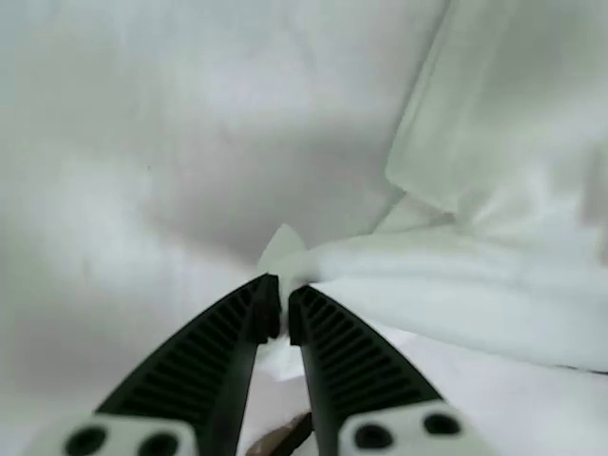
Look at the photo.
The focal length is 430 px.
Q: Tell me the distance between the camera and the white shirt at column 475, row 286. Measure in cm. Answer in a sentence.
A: The white shirt at column 475, row 286 sits about 16.8 centimetres away.
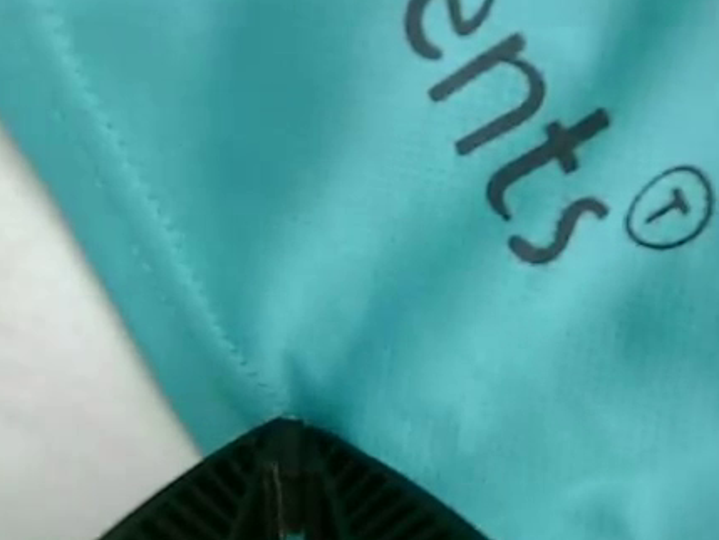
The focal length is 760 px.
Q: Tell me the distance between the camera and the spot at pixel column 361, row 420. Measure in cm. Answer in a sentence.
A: The spot at pixel column 361, row 420 sits about 12.1 centimetres away.
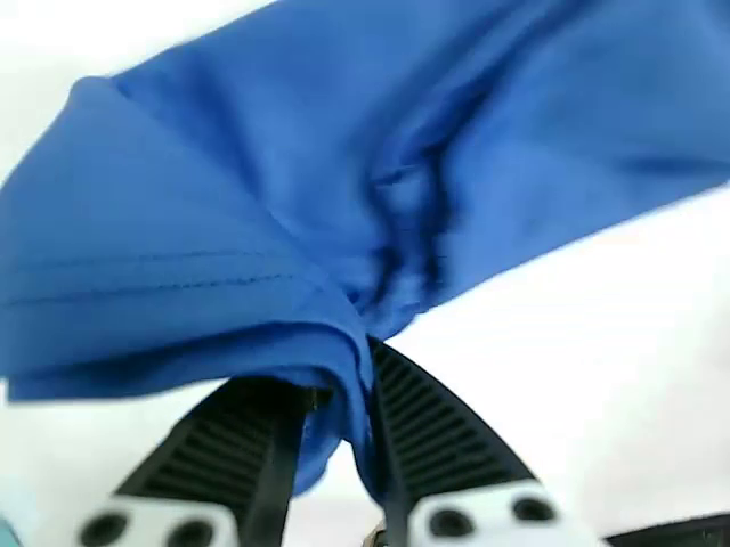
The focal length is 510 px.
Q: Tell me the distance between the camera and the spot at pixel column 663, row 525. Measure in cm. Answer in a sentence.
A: The spot at pixel column 663, row 525 sits about 27.4 centimetres away.
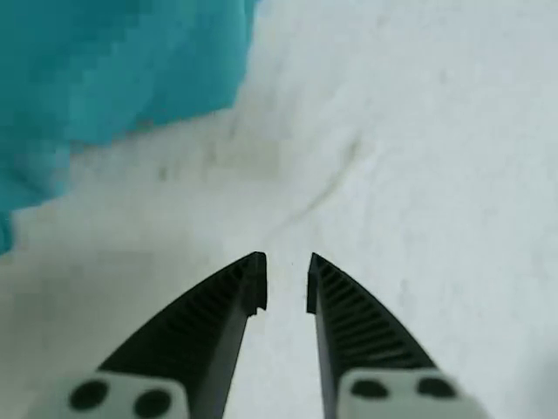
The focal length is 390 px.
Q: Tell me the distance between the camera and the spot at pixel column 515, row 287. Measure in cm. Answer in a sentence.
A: The spot at pixel column 515, row 287 sits about 17.2 centimetres away.
